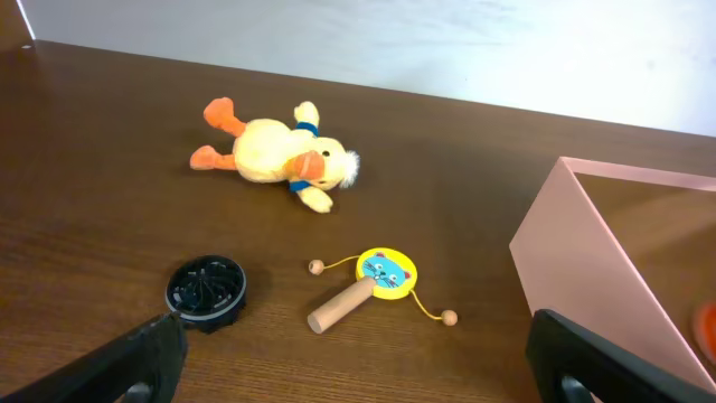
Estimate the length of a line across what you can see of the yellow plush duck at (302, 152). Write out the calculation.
True size ~ 15.3 cm
Opposite edges: (205, 119), (357, 172)
Apparent size = sqrt((357 - 205)**2 + (172 - 119)**2) = 161 px
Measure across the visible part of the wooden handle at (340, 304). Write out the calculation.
True size ~ 5.9 cm
Opposite edges: (311, 326), (375, 280)
Apparent size = sqrt((375 - 311)**2 + (326 - 280)**2) = 79 px
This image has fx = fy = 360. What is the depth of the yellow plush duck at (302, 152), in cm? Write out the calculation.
Depth = focal length * true size / apparent size = 360 * 15.3 / 161 = 34.2 cm
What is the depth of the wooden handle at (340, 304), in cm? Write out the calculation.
Depth = focal length * true size / apparent size = 360 * 5.9 / 79 = 26.9 cm
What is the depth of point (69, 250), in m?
0.279
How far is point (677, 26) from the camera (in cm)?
51.4
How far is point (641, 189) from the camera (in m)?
0.291
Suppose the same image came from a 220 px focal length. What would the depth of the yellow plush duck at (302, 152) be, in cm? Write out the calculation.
Depth = focal length * true size / apparent size = 220 * 15.3 / 161 = 20.9 cm
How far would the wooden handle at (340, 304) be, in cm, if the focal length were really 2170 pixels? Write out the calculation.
Depth = focal length * true size / apparent size = 2170 * 5.9 / 79 = 162.1 cm
